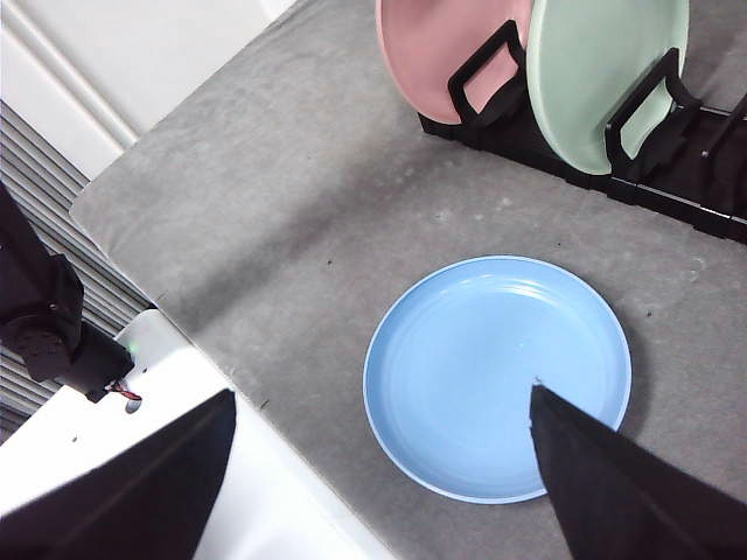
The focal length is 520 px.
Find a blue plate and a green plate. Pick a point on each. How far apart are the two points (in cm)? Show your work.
Blue plate: pixel (496, 377), depth ≈ 41.1 cm
Green plate: pixel (601, 65), depth ≈ 44.1 cm
Offset in the image plane ≈ 27.2 cm
Depth offset = 44.1 − 41.1 = 3.0 cm
Total distance = √(offset in the image plane² + depth offset²) = √(27.2² + 3.0²) = 27.4 cm
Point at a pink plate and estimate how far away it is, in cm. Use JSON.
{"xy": [439, 54], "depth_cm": 54.6}
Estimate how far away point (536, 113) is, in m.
0.397
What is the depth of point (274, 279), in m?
0.564
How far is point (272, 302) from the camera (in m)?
0.546
